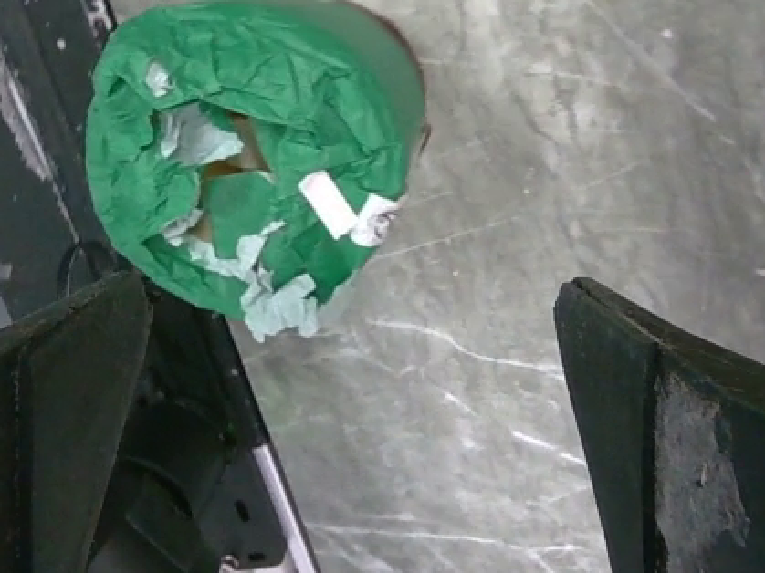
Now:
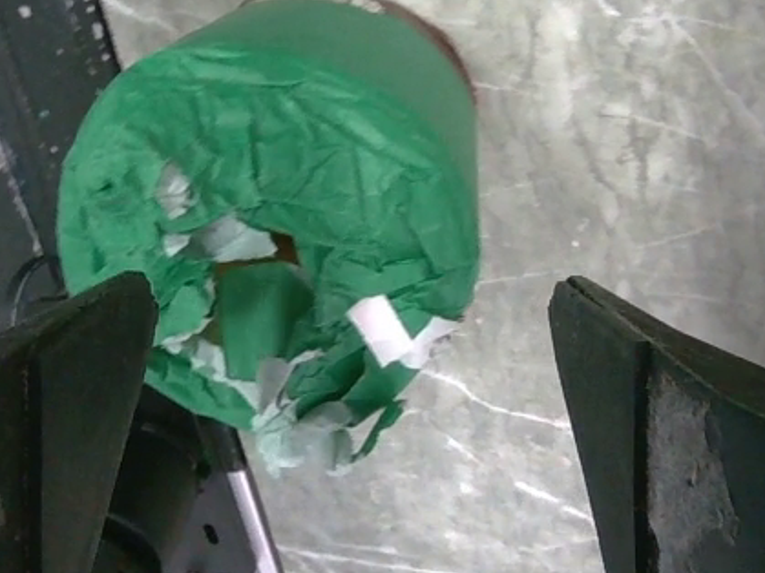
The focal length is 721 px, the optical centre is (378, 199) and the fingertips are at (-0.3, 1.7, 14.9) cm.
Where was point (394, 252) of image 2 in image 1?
[329, 135]
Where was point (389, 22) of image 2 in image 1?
[337, 5]
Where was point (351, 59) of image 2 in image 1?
[292, 10]
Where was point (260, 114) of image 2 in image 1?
[219, 34]
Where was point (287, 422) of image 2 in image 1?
[267, 294]
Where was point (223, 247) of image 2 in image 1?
[207, 154]
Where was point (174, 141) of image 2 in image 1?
[158, 49]
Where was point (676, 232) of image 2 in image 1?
[611, 171]
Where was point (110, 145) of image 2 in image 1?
[113, 54]
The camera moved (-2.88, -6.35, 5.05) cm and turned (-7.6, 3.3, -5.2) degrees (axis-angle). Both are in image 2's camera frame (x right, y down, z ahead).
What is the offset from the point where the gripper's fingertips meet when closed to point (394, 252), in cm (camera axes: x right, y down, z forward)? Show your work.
Match in image 1: (329, 135)
Lens distortion: small
Without the rotation = (329, 135) rotated by (7.6, -3.3, 5.2) degrees = (296, 30)
Parallax in y = 30 - 252 = -222 px
Pixels from centre = 30 - 199 = -169 px
Depth = (focal length * move down - pixels from centre * move ahead) / parallax = (721 * (-6.35) - (-169) * 5.05) / (-222) = (-4578.35 - (-853.45)) / (-222) = -3724.9 / (-222) = 16.8 cm
Right of the camera = (x - centre x) * depth / focal length = (394 - 378) * 16.8 / 721 = 0.4 cm
Down from the camera = (y - centre y) * depth / focal length = (252 - 199) * 16.8 / 721 = 1.2 cm
From the fingertips = (right, down, depth) - fingertips = (0.4, 1.2, 16.8) - (-0.3, 1.7, 14.9) = (0.7, -0.5, 1.9) cm
Between the fingers? no
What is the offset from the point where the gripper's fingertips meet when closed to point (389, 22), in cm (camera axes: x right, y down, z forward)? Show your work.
Match in image 1: (337, 5)
Lens distortion: small
Without the rotation = (337, 5) rotated by (7.6, -3.3, 5.2) degrees = (315, -108)
Parallax in y = -108 - 22 = -130 px
Pixels from centre = -108 - 199 = -307 px
Depth = (focal length * move down - pixels from centre * move ahead) / parallax = (721 * (-6.35) - (-307) * 5.05) / (-130) = (-4578.35 - (-1550.35)) / (-130) = -3028 / (-130) = 23.3 cm
Right of the camera = (x - centre x) * depth / focal length = (389 - 378) * 23.3 / 721 = 0.4 cm
Down from the camera = (y - centre y) * depth / focal length = (22 - 199) * 23.3 / 721 = -5.7 cm
From the fingertips = (right, down, depth) - fingertips = (0.4, -5.7, 23.3) - (-0.3, 1.7, 14.9) = (0.7, -7.4, 8.4) cm
Between the fingers? no
